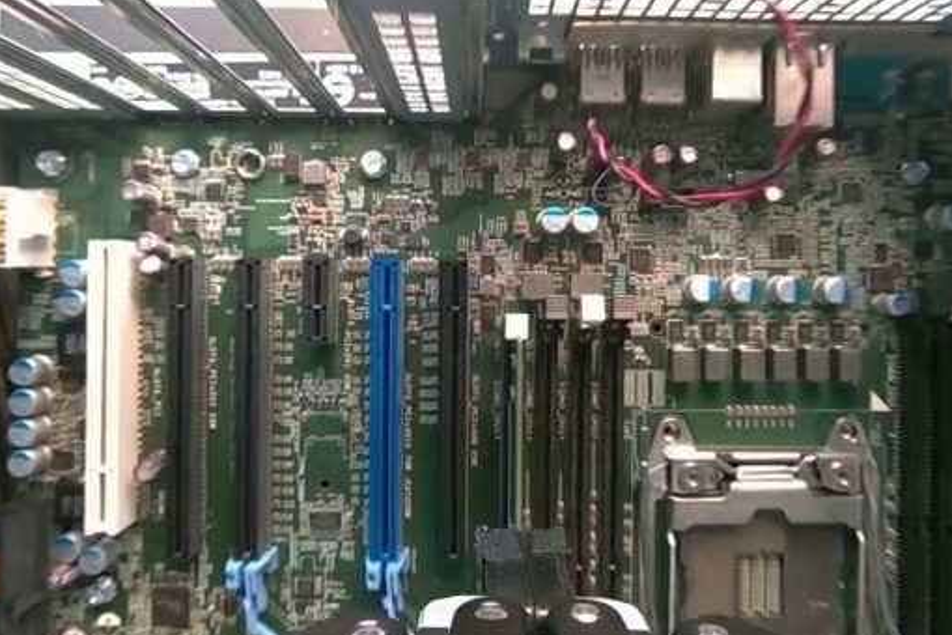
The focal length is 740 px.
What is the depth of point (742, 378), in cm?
22.6
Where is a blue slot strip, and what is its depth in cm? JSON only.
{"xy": [387, 566], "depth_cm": 21.7}
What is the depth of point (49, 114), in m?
0.22
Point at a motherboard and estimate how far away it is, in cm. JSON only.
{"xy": [329, 352], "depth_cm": 23.0}
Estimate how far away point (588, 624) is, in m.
0.10
